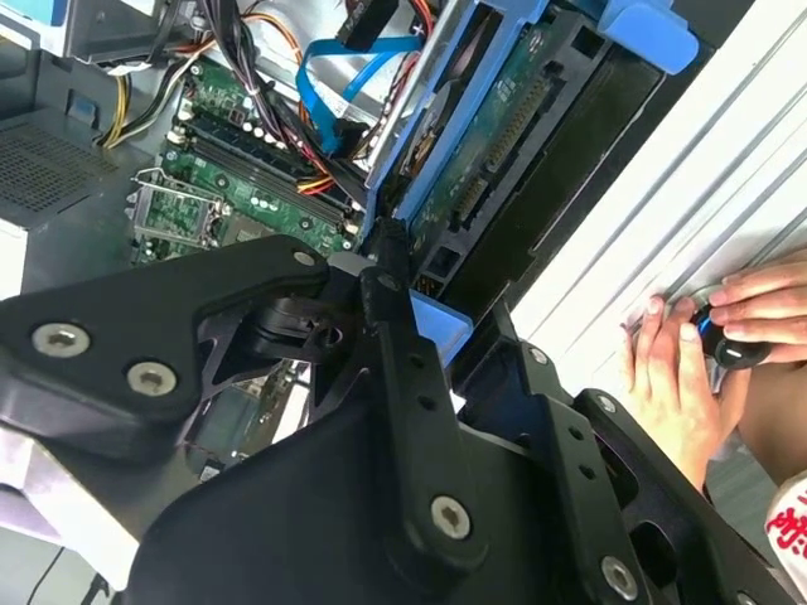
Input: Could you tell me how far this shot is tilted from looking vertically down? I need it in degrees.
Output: 32°
